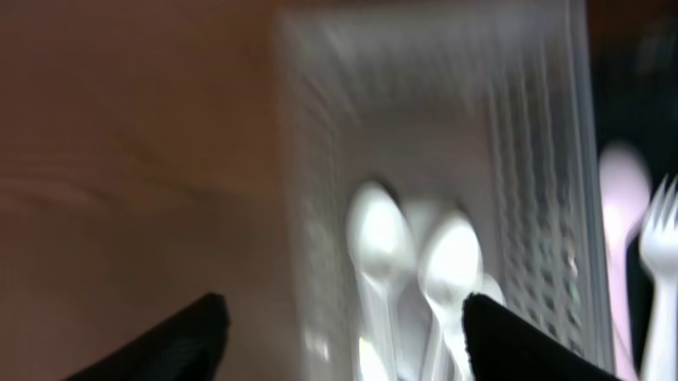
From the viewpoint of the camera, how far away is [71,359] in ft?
0.886

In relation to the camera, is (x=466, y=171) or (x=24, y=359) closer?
(x=466, y=171)

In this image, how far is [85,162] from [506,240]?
1.064ft

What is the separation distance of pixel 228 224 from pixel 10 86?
0.698 feet

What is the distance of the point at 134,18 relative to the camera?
0.871ft

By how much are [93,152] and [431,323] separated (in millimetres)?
289

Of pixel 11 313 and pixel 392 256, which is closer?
pixel 392 256

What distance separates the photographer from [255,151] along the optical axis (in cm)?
25.7

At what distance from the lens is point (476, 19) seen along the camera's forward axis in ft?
0.800

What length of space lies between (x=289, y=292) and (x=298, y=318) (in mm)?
20

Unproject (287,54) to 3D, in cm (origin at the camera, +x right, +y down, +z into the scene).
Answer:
(-4.1, -10.2, 25.5)

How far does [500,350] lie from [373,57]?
8.52 inches

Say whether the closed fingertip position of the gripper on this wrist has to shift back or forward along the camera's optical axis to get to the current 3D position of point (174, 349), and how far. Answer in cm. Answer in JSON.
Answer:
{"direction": "back", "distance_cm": 1.9}

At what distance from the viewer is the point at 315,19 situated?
0.832 ft

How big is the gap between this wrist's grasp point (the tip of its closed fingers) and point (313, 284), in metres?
0.163

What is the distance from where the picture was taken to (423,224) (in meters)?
0.246

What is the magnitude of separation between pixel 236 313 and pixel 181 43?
210 millimetres

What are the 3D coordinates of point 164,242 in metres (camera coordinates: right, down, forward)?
(-0.137, 0.040, 0.263)

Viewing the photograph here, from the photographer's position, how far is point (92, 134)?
0.880ft

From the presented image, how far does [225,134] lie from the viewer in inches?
10.20

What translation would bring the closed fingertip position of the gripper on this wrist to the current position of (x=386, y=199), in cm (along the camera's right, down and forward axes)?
(3.2, -2.8, 15.3)

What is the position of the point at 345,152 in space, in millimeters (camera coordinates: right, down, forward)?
(2, -28, 252)

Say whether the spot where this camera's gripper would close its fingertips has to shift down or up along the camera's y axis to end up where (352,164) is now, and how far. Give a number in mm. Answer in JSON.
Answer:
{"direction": "up", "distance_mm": 53}

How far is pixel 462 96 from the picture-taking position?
0.244m

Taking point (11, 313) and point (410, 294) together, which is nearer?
point (410, 294)
